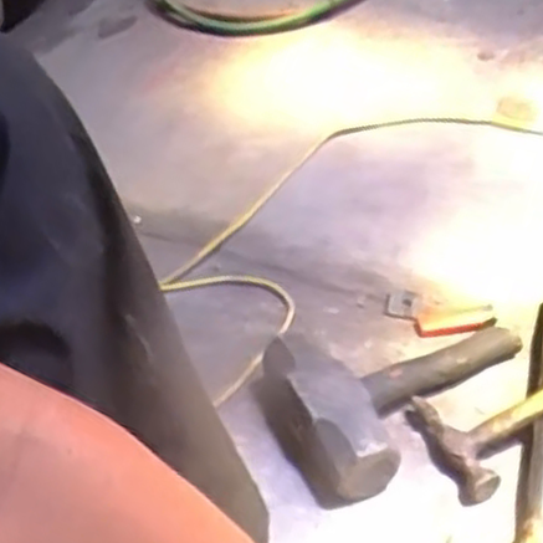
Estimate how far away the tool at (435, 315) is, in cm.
90.5
